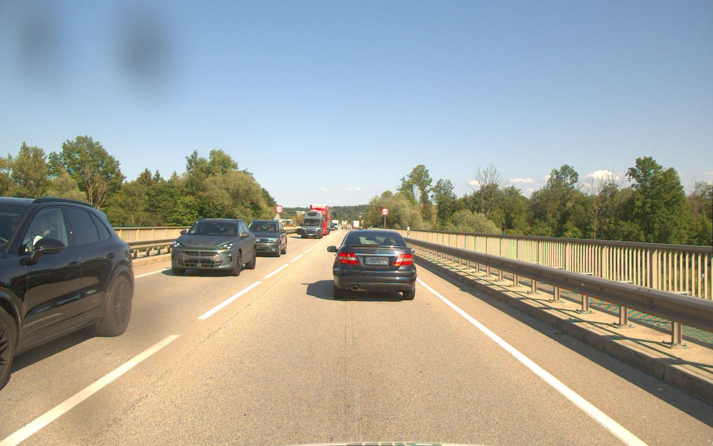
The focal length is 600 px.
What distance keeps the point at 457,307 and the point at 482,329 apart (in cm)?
249

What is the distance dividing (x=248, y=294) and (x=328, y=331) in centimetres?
496

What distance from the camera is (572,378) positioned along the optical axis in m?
6.17

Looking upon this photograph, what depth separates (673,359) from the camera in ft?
21.3

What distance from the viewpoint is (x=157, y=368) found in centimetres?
633

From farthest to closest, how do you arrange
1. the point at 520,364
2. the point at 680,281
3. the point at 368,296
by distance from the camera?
the point at 368,296 > the point at 680,281 > the point at 520,364

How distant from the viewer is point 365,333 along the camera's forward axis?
340 inches

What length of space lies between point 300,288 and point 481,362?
8434mm

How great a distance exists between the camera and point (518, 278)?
13.7m

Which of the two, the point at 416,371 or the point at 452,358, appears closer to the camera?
the point at 416,371

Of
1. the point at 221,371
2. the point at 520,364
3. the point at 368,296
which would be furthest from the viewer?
the point at 368,296

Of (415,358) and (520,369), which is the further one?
(415,358)

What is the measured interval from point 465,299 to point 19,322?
30.5 feet

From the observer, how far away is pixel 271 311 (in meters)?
10.7

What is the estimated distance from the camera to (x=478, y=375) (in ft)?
21.0

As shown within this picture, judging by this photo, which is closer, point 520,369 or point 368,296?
point 520,369

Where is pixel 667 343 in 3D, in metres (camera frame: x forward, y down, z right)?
(7.17, 1.42, 3.65)

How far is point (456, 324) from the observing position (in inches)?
377

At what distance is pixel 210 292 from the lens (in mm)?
13412

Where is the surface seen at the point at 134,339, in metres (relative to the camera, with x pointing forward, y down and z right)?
(7.98, 1.53, -3.03)

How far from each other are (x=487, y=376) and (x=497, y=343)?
1783 mm

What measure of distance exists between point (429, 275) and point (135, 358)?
1334 cm

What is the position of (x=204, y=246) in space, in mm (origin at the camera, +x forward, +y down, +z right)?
(16555, 710, -4353)
